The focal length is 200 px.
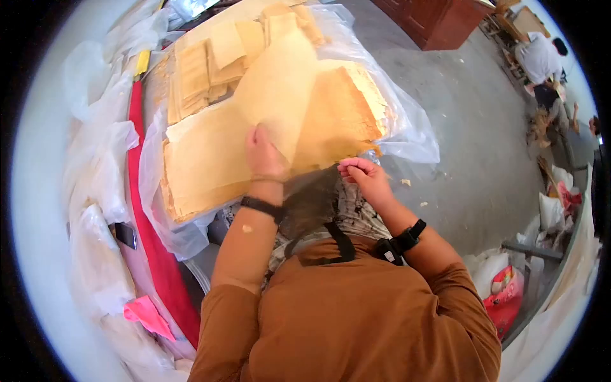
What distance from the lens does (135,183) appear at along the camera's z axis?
17.24 inches

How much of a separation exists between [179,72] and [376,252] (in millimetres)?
826

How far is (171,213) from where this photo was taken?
54.0cm

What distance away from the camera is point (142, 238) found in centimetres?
43.7

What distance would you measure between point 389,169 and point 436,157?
0.48 m

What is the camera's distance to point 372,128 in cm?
49.8

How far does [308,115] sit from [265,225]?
31.9 centimetres

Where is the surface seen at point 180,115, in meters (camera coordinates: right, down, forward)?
(-0.424, -0.254, 0.507)

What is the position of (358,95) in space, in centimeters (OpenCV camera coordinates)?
(14.5, -28.1, 50.4)

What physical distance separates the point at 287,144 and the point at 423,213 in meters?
0.90

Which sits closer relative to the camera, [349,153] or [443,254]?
[443,254]

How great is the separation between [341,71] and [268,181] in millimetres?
411

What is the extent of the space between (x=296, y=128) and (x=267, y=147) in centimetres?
11.8

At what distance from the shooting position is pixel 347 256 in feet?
1.18

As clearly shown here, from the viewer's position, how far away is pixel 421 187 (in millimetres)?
956

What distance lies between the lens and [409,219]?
1.116ft

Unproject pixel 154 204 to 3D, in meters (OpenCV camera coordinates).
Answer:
(-0.555, 0.044, 0.544)

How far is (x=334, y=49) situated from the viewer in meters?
0.53

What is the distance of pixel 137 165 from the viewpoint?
44.7 cm

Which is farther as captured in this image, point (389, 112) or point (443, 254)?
point (389, 112)
